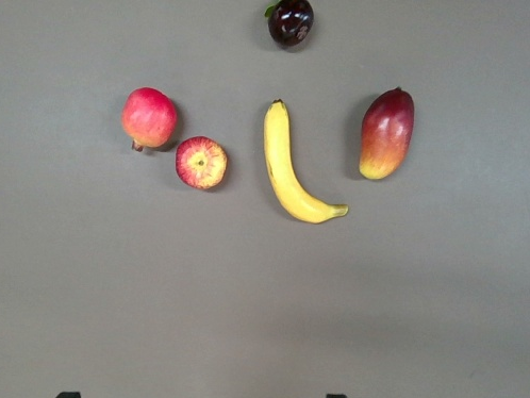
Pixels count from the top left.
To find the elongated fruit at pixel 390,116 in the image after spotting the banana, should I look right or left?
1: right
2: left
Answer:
1
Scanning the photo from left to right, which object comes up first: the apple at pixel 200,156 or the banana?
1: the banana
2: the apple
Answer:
2
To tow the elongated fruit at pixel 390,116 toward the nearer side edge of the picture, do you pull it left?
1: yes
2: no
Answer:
2
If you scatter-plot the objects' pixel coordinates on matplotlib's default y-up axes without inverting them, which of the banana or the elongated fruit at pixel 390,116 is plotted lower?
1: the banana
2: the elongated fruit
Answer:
2
